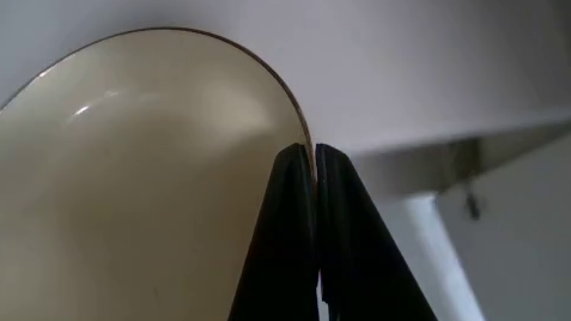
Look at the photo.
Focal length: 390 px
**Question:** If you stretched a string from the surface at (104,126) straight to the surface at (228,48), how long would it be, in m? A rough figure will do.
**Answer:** Straight line: 0.07 metres.

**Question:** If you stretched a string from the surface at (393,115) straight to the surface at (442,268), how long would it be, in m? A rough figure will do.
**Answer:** Straight line: 0.41 metres.

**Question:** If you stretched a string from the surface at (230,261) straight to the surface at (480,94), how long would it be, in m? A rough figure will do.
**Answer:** Straight line: 0.17 metres.

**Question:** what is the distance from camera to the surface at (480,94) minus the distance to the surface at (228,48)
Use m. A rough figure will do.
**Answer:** That's about 0.07 metres.

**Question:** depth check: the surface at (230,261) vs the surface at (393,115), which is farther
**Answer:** Probably the surface at (393,115).

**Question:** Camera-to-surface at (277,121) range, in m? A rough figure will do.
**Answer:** It's about 0.15 metres away.

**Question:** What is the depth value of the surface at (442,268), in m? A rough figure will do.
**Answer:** Looks like 0.56 metres.

